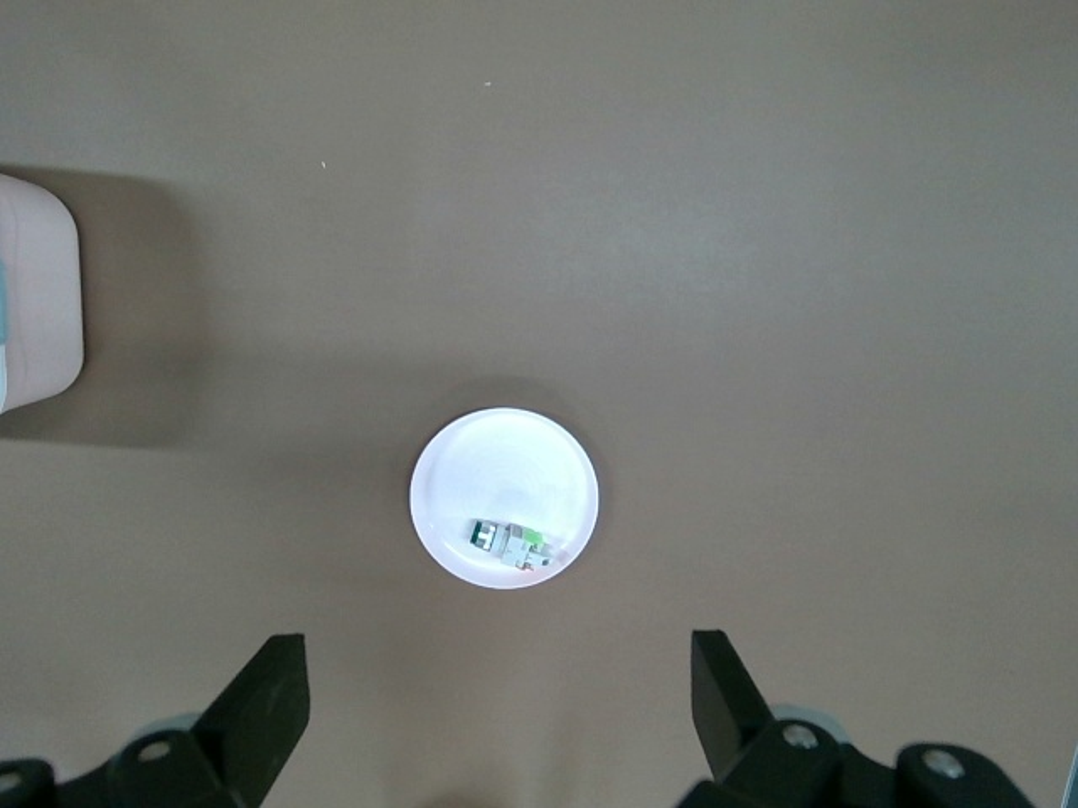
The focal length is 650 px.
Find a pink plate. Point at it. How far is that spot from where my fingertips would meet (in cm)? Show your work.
Where the fingertips would meet: at (499, 643), depth: about 16.4 cm
Pink plate: at (490, 472), depth: about 64.6 cm
Ahead = object depth - fingertip depth = 64.6 - 16.4 = 48.2 cm
Right of the fingertips: about -4.0 cm
Down from the fingertips: about 0.5 cm
Distance = sqrt(ahead^2 + right^2 + down^2) = sqrt(48.2^2 + (-4.0)^2 + 0.5^2) = 48.4 cm
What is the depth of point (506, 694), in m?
0.696
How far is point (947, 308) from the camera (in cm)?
62.9
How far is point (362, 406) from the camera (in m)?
0.640
